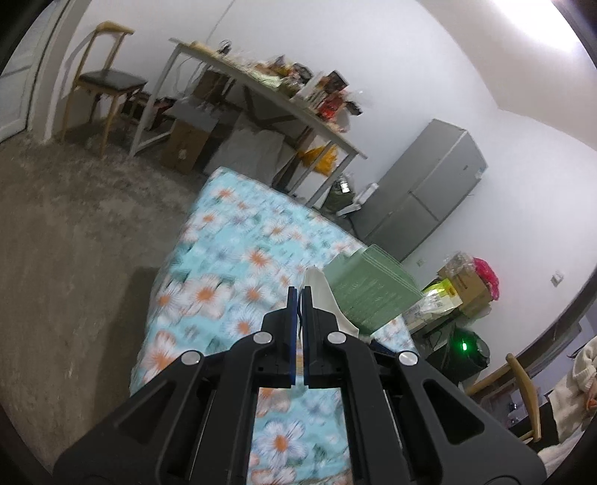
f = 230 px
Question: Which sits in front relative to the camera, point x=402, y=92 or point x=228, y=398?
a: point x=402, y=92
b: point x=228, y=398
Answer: b

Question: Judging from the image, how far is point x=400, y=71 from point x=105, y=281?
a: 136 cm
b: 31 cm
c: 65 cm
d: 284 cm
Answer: d

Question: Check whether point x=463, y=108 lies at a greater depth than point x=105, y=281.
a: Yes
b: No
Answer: a

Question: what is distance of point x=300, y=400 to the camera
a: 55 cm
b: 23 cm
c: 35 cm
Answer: b

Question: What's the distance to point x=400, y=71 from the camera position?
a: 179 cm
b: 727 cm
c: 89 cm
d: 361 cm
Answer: a

